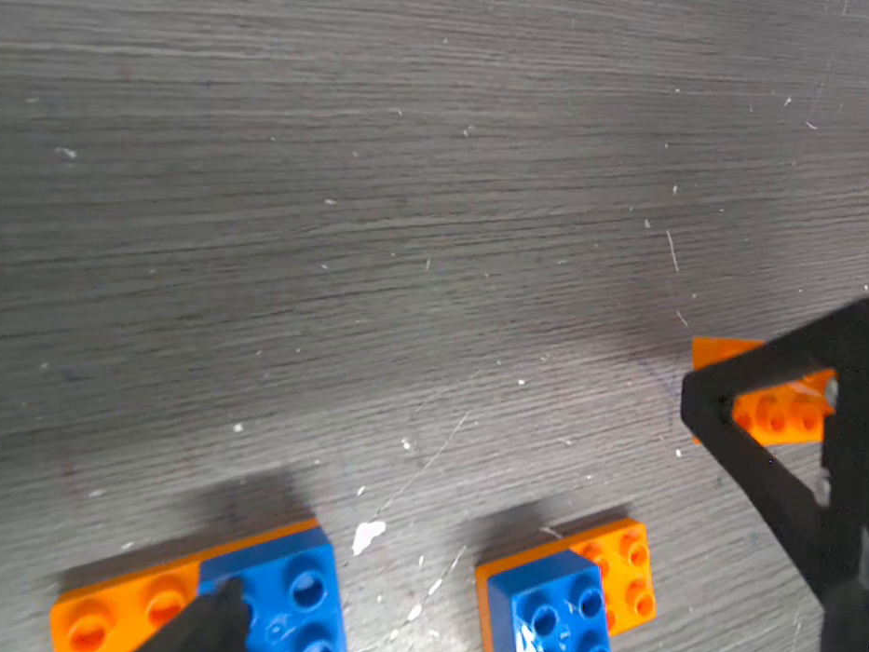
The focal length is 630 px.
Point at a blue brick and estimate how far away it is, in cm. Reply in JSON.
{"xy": [549, 618], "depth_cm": 18.5}
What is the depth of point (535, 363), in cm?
22.5
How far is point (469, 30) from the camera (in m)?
0.23
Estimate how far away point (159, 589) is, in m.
0.16
